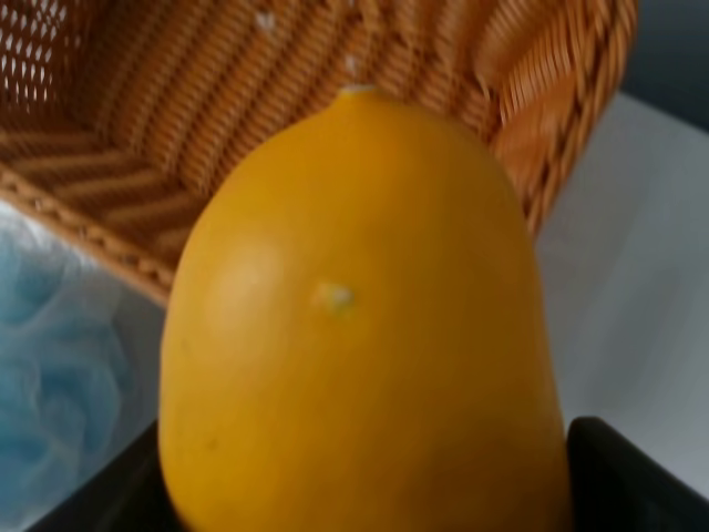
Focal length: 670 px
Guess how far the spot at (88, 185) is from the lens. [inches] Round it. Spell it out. twelve inches
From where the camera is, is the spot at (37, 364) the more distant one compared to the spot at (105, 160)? no
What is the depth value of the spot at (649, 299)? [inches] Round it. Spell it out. thirteen inches
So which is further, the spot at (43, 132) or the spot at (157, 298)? the spot at (43, 132)
